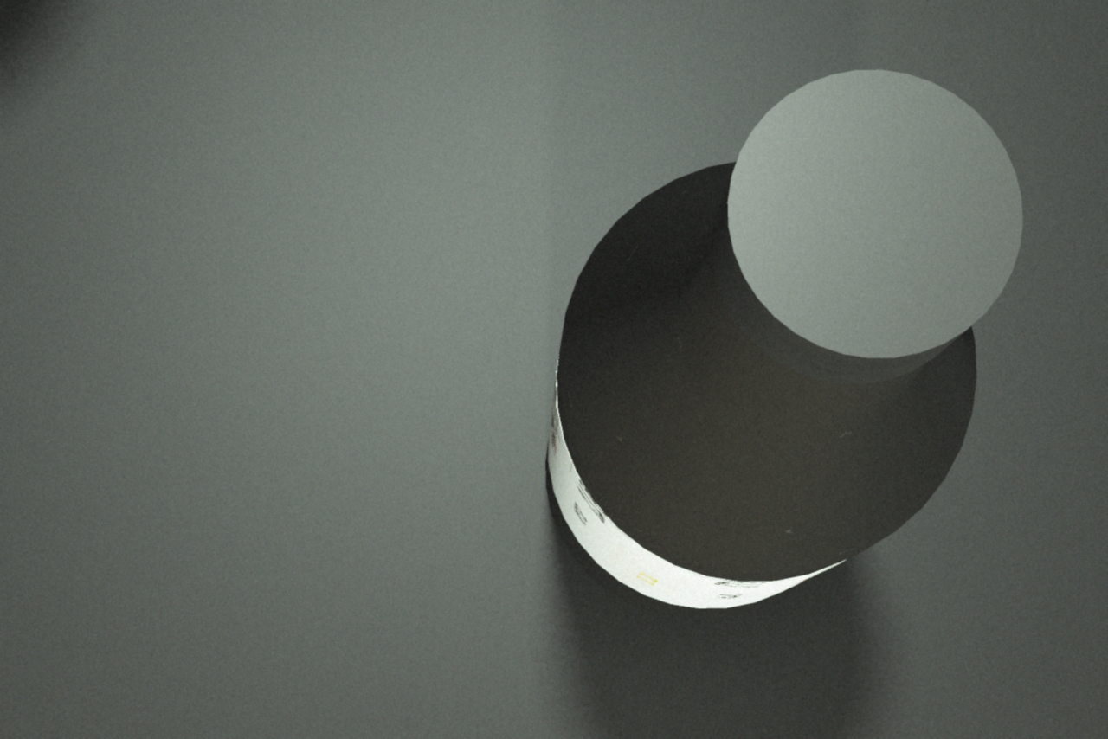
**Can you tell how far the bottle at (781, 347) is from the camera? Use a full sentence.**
The estimated depth of the bottle at (781, 347) from the camera is 0.228 m.

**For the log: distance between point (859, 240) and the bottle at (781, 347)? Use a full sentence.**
The distance of point (859, 240) from the bottle at (781, 347) is about 0.015 m.

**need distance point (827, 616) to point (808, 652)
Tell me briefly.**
Between point (827, 616) and point (808, 652), the distance is 0.008 m.

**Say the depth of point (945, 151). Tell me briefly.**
Point (945, 151) has a depth from the camera of 0.222 m.

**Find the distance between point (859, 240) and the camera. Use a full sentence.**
From the look of it, point (859, 240) is 0.220 m from the camera.

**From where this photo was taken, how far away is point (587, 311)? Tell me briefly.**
Point (587, 311) is at a depth of 0.304 m.

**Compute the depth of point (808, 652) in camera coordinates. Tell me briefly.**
Point (808, 652) lies at roughly 0.443 m from the camera.

